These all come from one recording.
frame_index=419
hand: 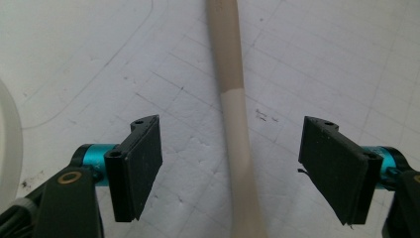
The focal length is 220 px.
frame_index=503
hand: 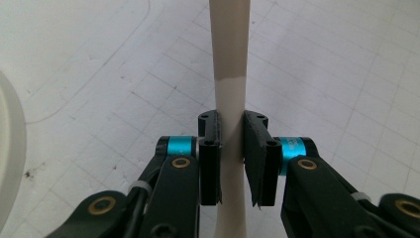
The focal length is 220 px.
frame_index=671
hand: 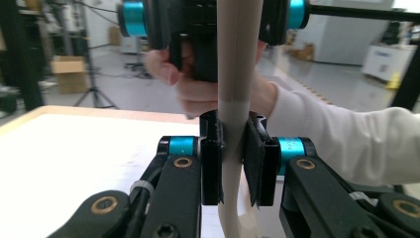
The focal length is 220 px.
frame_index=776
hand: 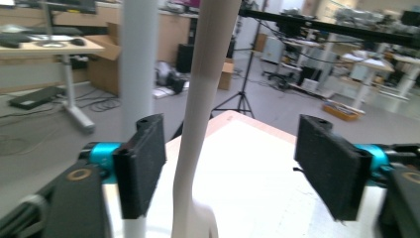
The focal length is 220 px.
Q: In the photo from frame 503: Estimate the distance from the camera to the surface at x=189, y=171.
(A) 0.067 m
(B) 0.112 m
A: A
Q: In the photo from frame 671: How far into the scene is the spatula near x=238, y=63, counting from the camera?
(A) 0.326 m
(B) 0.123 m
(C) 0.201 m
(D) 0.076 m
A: D
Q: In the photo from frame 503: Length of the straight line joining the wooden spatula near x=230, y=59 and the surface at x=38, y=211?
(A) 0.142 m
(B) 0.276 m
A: A
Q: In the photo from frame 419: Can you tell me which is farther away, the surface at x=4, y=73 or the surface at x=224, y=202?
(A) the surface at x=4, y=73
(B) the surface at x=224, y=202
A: A
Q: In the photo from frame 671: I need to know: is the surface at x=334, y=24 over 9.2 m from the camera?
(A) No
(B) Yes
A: A
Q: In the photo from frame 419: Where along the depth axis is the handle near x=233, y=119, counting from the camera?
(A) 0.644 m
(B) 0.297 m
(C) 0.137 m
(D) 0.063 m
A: C
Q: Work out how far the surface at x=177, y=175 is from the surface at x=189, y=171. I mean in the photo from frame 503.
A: 0.004 m
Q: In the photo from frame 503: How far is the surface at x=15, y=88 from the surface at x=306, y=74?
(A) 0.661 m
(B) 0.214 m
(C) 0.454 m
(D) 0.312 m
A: B
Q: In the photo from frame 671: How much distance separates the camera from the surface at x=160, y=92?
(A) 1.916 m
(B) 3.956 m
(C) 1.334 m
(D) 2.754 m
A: D
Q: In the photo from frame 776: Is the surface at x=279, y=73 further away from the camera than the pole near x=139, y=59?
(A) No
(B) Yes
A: B
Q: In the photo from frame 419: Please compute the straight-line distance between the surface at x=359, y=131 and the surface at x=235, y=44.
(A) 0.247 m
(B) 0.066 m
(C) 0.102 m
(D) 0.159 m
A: C
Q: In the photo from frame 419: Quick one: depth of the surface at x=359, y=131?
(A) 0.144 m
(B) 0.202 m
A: A
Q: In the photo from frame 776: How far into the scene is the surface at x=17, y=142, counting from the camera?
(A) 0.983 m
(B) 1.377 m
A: B
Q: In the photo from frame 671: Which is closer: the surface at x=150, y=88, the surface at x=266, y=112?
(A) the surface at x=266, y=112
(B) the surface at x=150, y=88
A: A
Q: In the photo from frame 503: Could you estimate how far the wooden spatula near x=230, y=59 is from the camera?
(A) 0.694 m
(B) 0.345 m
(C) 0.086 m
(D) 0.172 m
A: C
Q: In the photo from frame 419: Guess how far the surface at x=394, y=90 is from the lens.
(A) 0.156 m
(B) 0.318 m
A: A
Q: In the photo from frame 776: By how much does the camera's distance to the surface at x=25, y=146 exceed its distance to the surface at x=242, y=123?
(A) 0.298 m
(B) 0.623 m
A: B
